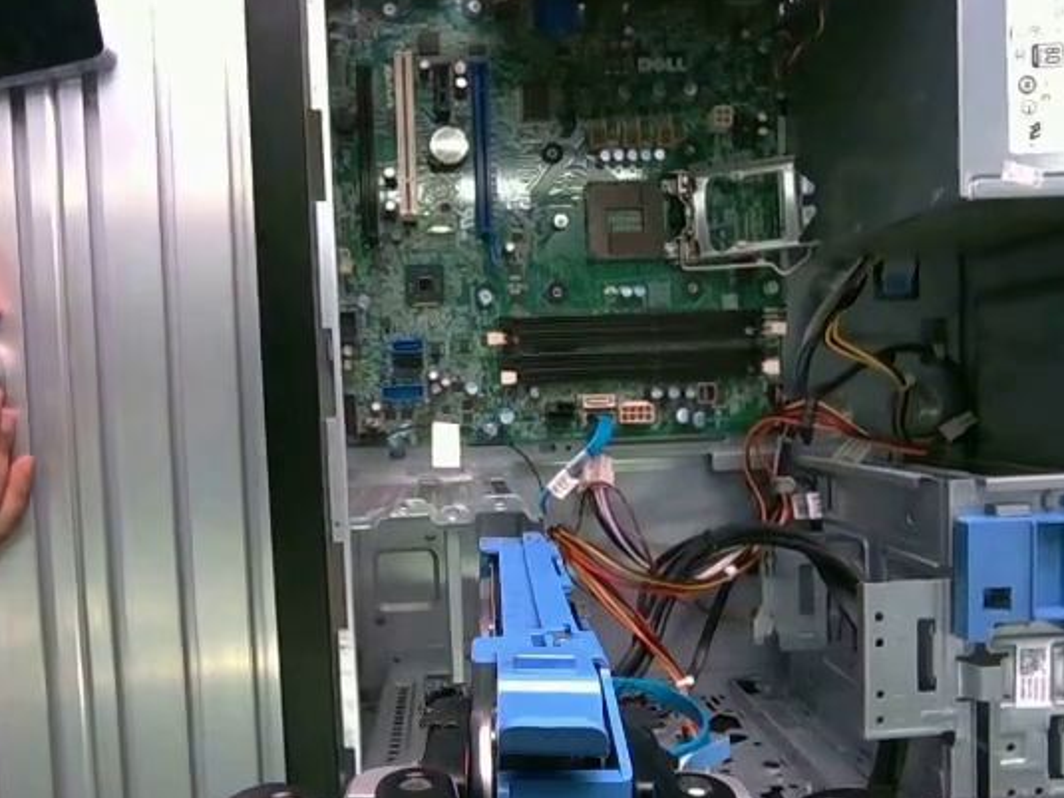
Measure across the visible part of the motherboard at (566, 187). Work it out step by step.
Physical span ≈ 23.2 cm
Edge pixels: (561, 4), (573, 438)
Apparent span = sqrt((573 - 561)^2 + (438 - 4)^2) = 434 px
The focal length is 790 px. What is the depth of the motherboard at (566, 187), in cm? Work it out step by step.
Depth = focal length * physical span / apparent span = 790 * 23.2 / 434 = 42.2 cm
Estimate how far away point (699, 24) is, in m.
0.42
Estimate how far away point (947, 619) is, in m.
0.29
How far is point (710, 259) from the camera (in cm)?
42.8
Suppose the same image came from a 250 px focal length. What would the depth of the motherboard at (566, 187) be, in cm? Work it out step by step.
Depth = focal length * physical span / apparent span = 250 * 23.2 / 434 = 13.4 cm
